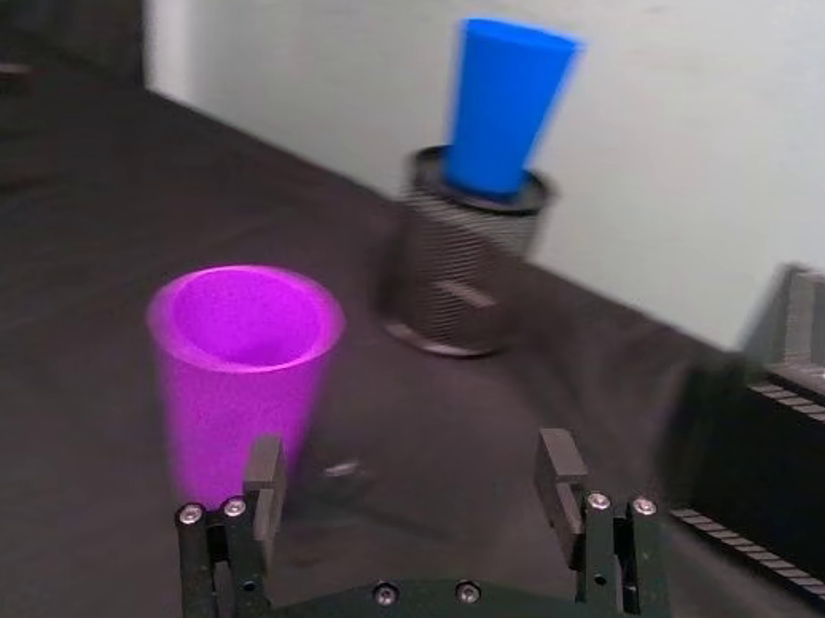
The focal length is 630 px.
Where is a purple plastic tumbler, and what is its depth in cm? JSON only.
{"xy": [241, 381], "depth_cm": 20.7}
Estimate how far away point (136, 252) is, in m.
0.401
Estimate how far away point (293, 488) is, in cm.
26.5
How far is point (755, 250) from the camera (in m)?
0.667
